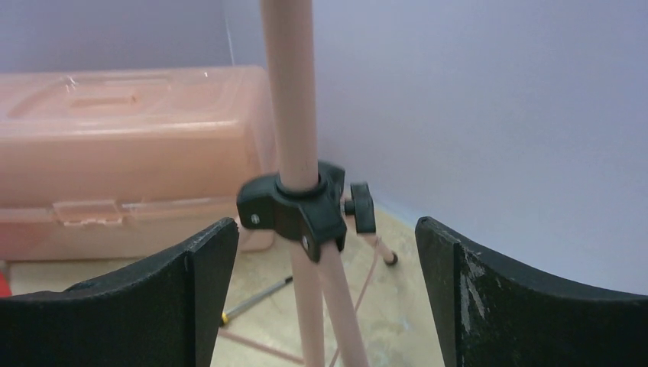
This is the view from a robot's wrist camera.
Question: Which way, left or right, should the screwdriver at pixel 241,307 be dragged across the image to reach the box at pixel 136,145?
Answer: left

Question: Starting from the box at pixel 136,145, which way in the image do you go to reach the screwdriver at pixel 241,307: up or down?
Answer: down

